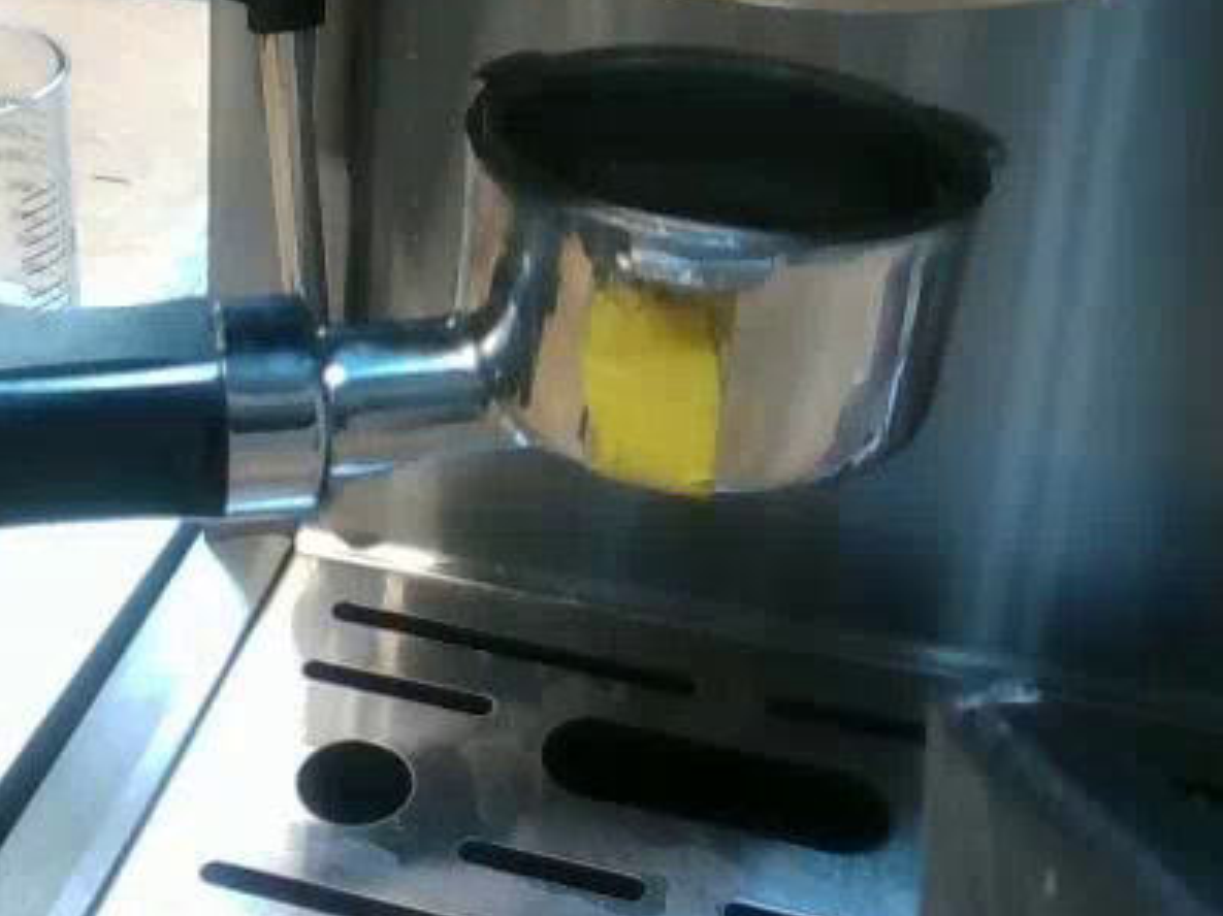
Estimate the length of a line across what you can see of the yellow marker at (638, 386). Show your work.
Actual size ≈ 1.5 cm
Opposite edges: (583, 380), (721, 395)
Size in the image = √((721 - 583)² + (395 - 380)²) = 139 px
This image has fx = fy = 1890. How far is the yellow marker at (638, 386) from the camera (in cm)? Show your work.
Depth = focal length × actual size / size in the image = 1890 × 1.5 / 139 = 20.4 cm
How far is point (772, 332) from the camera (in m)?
0.199
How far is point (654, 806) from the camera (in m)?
0.310
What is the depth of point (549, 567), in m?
0.345
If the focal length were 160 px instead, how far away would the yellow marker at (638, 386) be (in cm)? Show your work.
Depth = focal length × actual size / size in the image = 160 × 1.5 / 139 = 1.7 cm
